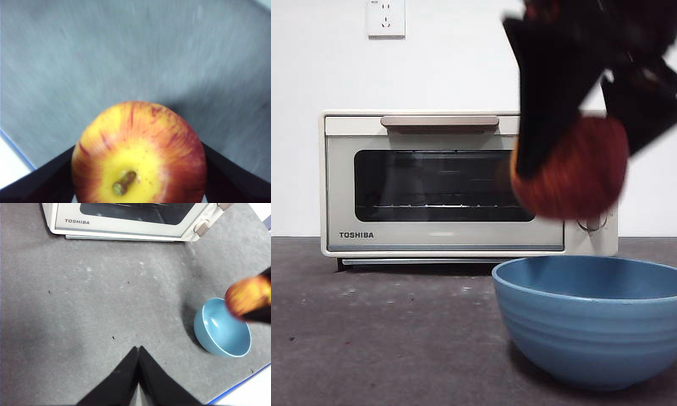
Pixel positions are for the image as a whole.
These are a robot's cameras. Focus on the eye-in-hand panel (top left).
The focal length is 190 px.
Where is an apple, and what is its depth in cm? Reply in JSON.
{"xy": [139, 154], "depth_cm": 8.2}
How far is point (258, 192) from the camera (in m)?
0.068
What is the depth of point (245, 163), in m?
0.221
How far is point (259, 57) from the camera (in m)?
0.234
